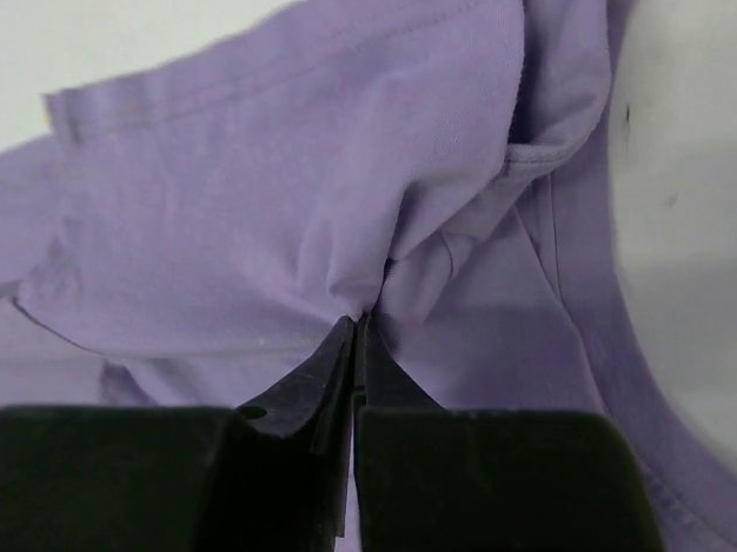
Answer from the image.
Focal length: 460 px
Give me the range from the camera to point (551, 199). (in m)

0.154 metres

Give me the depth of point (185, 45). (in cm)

18.6 centimetres

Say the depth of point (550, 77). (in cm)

13.3 centimetres

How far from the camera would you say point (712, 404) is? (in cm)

15.6 centimetres

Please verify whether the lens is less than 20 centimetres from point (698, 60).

yes

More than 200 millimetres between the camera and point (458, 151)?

no

